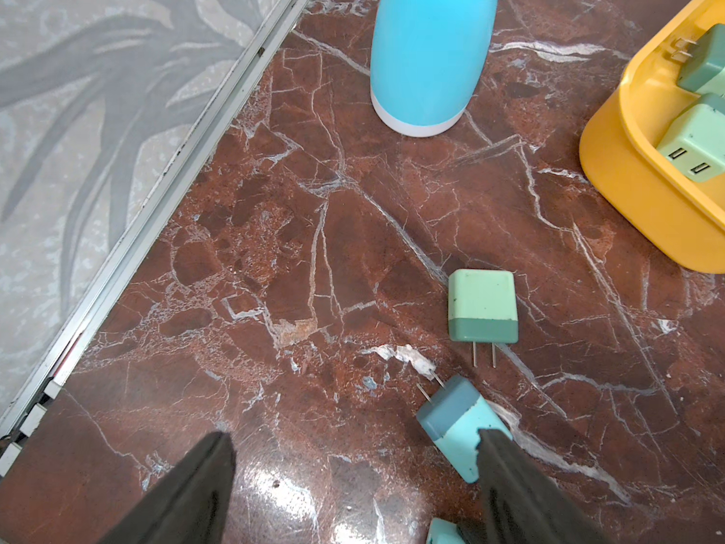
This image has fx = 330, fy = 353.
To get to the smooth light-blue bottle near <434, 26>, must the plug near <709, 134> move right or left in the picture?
Left.
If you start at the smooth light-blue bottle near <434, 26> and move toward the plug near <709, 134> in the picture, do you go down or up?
Down.
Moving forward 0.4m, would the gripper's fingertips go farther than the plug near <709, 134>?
Yes.
